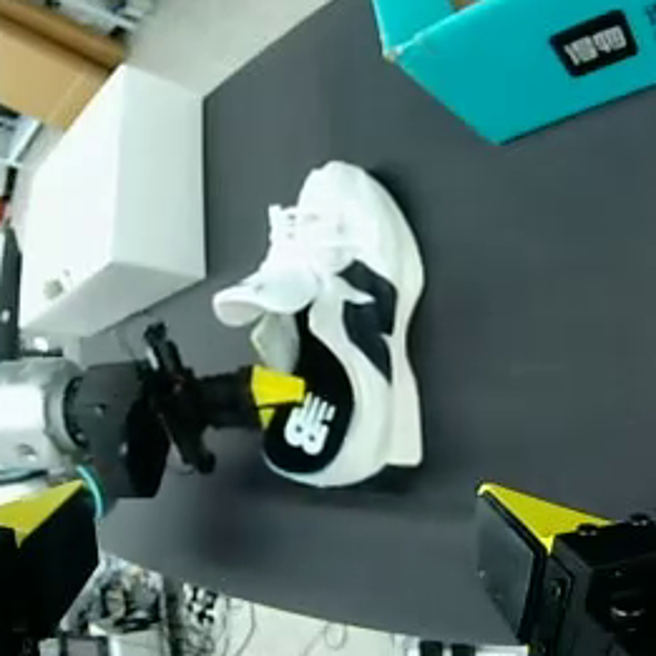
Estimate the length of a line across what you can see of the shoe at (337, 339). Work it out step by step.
True size ≈ 23.3 cm
Edge pixels: (291, 209), (382, 467)
Size in the image = √((382 − 291)² + (467 − 209)²) = 274 px
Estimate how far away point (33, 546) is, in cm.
8.3
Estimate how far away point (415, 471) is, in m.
0.430
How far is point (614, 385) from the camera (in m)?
0.322
